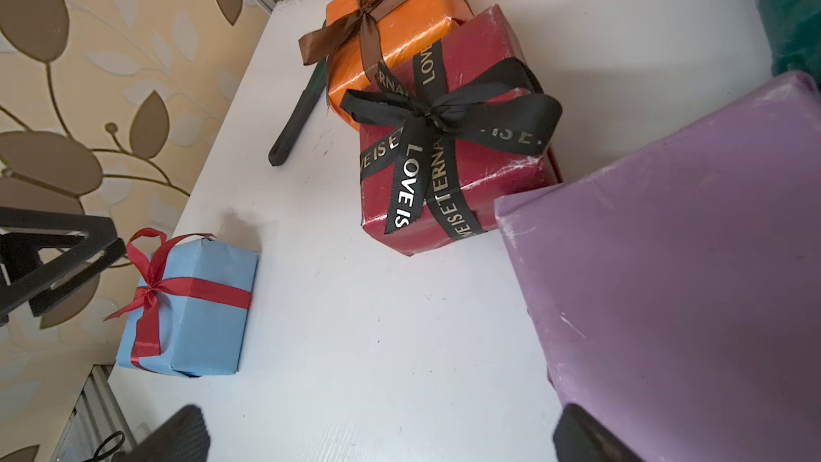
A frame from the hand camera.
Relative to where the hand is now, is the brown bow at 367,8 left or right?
left
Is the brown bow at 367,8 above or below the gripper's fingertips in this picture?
above
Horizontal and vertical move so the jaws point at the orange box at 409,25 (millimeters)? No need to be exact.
right: 26 mm and up: 95 mm
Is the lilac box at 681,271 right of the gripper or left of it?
right
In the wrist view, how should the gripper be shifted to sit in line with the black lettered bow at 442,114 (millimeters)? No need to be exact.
right: 45 mm and up: 42 mm
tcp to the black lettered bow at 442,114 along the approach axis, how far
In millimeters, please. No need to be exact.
192 mm
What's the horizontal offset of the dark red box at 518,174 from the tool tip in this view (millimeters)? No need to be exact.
right: 84 mm
